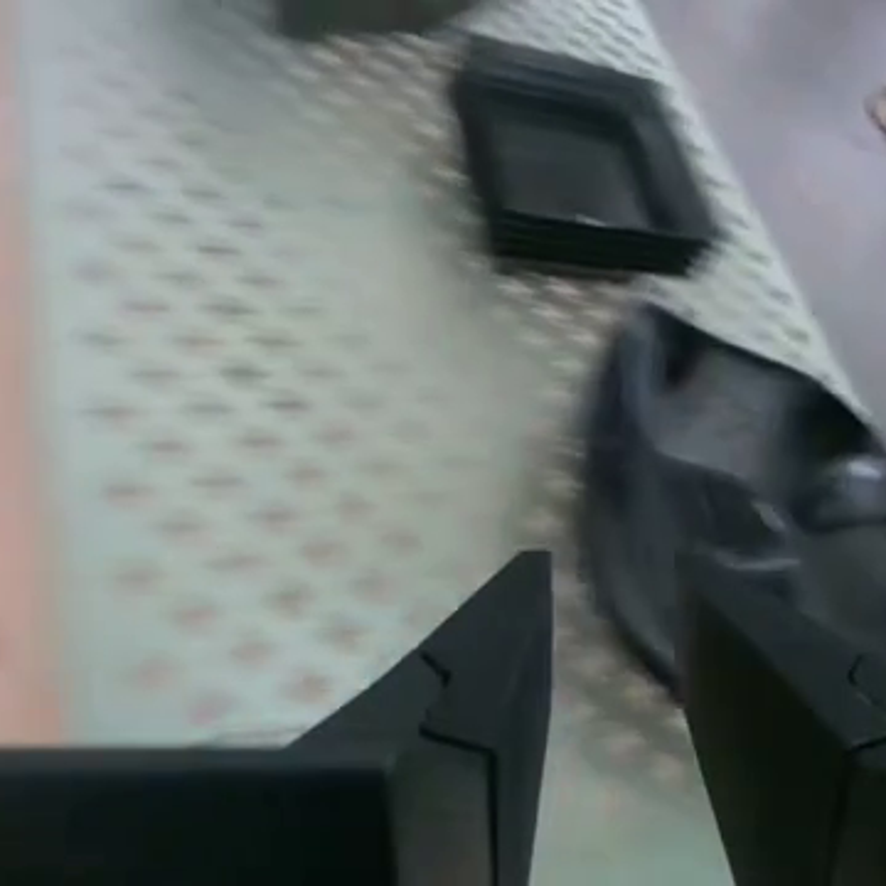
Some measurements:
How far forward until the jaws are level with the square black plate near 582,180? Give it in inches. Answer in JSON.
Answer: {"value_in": 4.8}
